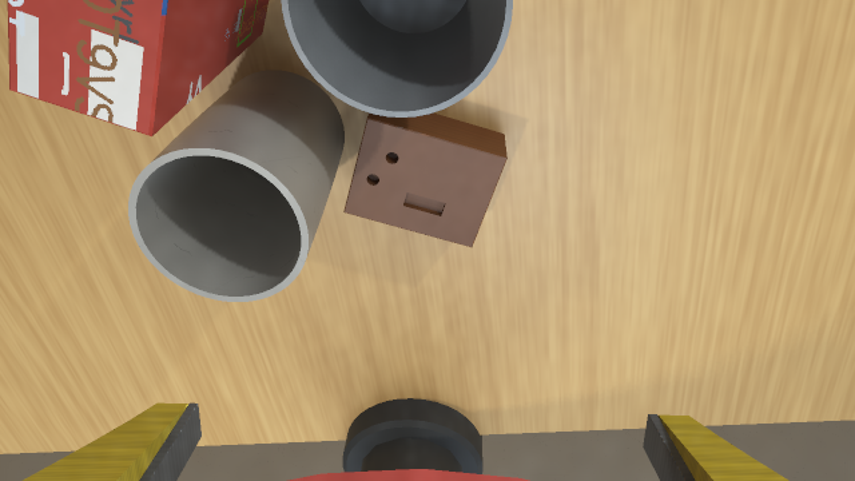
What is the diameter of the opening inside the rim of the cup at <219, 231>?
Around 5.8 centimeters
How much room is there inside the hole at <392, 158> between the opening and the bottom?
Around 0.6 centimeters
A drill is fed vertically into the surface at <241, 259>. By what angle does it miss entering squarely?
Around 89 deg
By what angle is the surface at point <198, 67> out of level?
Around 90 deg
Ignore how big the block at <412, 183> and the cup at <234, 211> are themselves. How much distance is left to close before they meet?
Around 0.7 centimeters
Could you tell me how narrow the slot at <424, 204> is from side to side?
Around 0.7 centimeters
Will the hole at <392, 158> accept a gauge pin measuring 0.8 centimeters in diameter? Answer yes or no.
No
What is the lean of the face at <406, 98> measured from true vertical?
Around 3 deg
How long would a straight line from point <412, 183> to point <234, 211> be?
Around 8.1 centimeters
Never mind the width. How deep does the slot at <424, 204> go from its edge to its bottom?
Around 0.4 centimeters
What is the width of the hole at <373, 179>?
Around 0.6 centimeters
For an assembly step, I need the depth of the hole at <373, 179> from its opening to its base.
Around 0.5 centimeters
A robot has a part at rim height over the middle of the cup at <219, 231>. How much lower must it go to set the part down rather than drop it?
Around 8.6 centimeters
